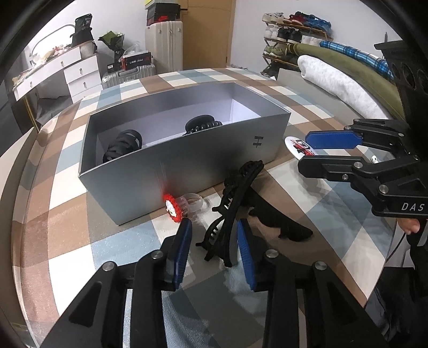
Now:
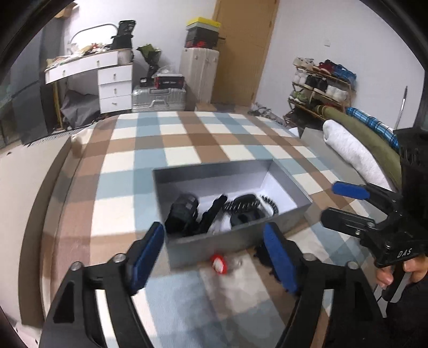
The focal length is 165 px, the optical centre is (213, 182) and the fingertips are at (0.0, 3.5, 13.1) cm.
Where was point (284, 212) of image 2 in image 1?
[246, 121]
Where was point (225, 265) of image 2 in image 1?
[182, 206]
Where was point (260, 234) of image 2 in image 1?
[223, 158]
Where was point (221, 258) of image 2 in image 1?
[174, 197]
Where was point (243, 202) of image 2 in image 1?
[198, 125]
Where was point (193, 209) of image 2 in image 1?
[131, 143]
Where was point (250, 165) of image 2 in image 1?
[208, 91]
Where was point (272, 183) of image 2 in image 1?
[241, 110]
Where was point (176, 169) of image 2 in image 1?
[116, 110]
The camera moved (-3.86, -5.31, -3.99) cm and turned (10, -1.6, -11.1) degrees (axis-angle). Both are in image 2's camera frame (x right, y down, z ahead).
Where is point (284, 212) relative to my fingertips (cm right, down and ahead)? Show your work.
Match in image 1: (246, 121)
Lens distortion: too large to triangulate
Depth by eye ≈ 16.3 cm
Right of the camera ≈ 7.5 cm
Down from the camera ≈ 3.2 cm
Offset = (right, down, depth) - fingertips = (7.5, 3.2, 16.3) - (0.0, 3.5, 13.1) = (7.5, -0.3, 3.2) cm
If I closed now, would that point be between the fingertips? no
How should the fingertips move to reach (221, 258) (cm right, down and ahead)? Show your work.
Match in image 1: (174, 197)
Lens distortion: small
Corrected for the turn = (174, 197) rotated by (-10, 1.6, 11.1) degrees = (173, 219)
Shift in x = 173 - 221 = -48 px
Pixels from centre = 173 - 213 = -40 px
Depth = (focal length * move right - pixels from centre * move ahead) / shift = (165 * (-3.86) - (-40) * (-3.99)) / (-48) = (-636.9 - 159.6) / (-48) = -796.5 / (-48) = 16.6 cm
Right of the camera ≈ 0.8 cm
Down from the camera ≈ 8.2 cm
Offset = (right, down, depth) - fingertips = (0.8, 8.2, 16.6) - (0.0, 3.5, 13.1) = (0.8, 4.7, 3.5) cm
If I closed now, would that point be between the fingertips? no
